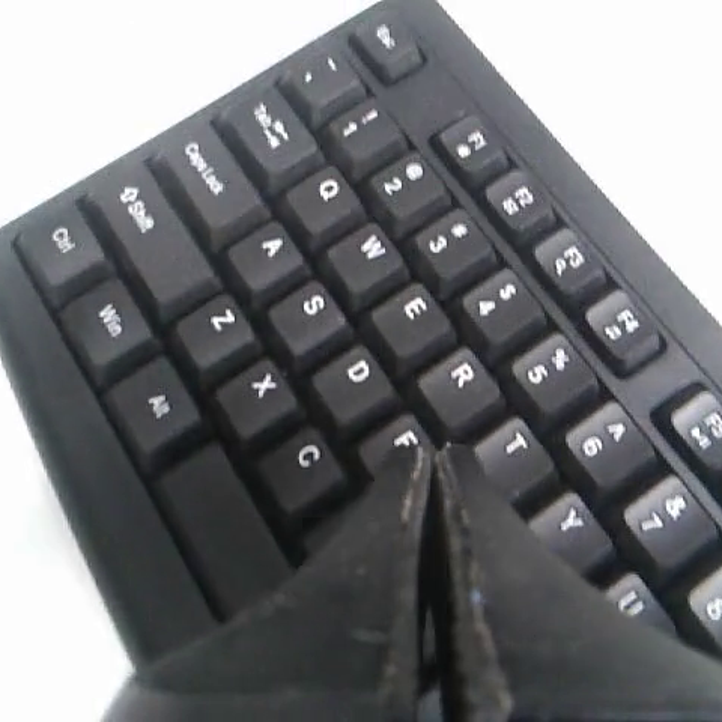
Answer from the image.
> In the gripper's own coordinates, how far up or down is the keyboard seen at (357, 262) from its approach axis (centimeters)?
up 2.8 centimeters
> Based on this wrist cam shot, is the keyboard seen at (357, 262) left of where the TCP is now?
yes
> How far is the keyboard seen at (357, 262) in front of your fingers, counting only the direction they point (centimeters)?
6.6 centimeters
